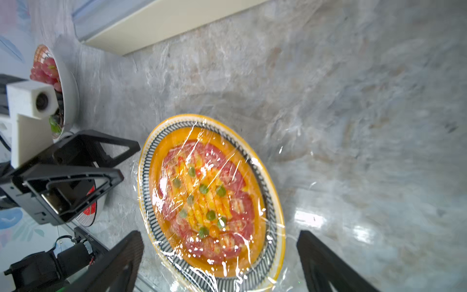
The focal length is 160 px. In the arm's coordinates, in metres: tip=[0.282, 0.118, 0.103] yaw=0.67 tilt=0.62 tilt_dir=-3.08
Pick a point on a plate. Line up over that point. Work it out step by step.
Plate: pixel (260, 278)
Where the gripper would land: (261, 195)
Error right in the image ≈ 0.002 m
Error up in the image ≈ -0.079 m
Image right, in the arm's axes = (cos(yaw), sin(yaw)) = (cos(0.67), sin(0.67)) = (0.784, 0.621)
Image up, in the arm's axes = (-sin(yaw), cos(yaw)) = (-0.621, 0.784)
Move = error right * image right + error up * image up = 0.002 * (0.784, 0.621) + (-0.079) * (-0.621, 0.784) = (0.051, -0.061) m
New position = tip + move = (0.282, 0.118) + (0.051, -0.061) = (0.333, 0.057) m
Distance to move = sqrt(0.051^2 + (-0.061)^2) = 0.080 m
Lined up already (within 0.02 m)? 0.080 >= 0.02, so no
